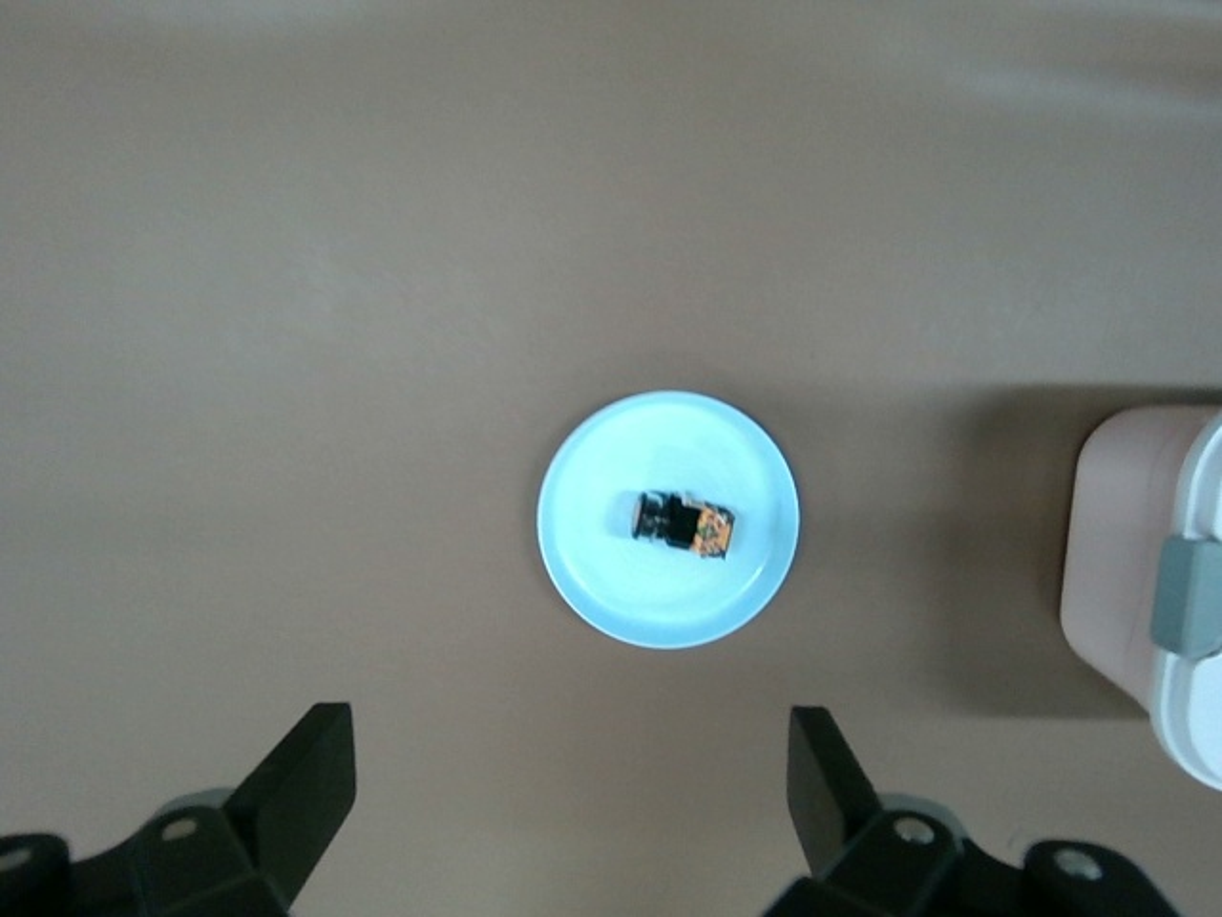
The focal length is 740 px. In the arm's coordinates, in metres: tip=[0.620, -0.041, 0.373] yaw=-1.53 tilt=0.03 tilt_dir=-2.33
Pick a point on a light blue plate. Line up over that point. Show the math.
Light blue plate: pixel (646, 593)
Where the gripper would land: (592, 495)
Error right in the image ≈ 0.038 m
Error up in the image ≈ -0.075 m
Image right, in the arm's axes = (cos(yaw), sin(yaw)) = (cos(-1.53), sin(-1.53)) = (0.041, -0.999)
Image up, in the arm's axes = (-sin(yaw), cos(yaw)) = (0.999, 0.041)
Move = error right * image right + error up * image up = 0.038 * (0.041, -0.999) + (-0.075) * (0.999, 0.041) = (-0.073, -0.041) m
Goal = tip + move = (0.620, -0.041) + (-0.073, -0.041) = (0.547, -0.082) m
Distance to move = sqrt((-0.073)^2 + (-0.041)^2) = 0.084 m
Lined up already (within 0.02 m)? 0.084 >= 0.02, so no
